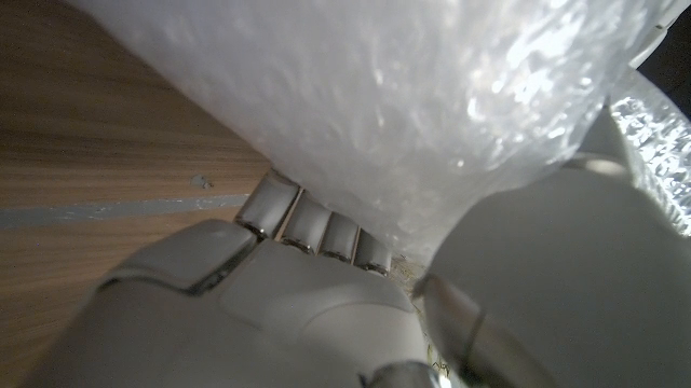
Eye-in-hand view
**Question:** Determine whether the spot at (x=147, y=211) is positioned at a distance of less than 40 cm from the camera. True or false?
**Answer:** True.

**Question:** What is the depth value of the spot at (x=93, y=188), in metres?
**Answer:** 0.212 m from the camera.

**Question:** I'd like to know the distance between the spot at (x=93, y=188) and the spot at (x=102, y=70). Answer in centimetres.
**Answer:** Roughly 9.9 cm.

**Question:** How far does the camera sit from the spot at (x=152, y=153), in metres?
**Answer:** Close to 0.223 m.

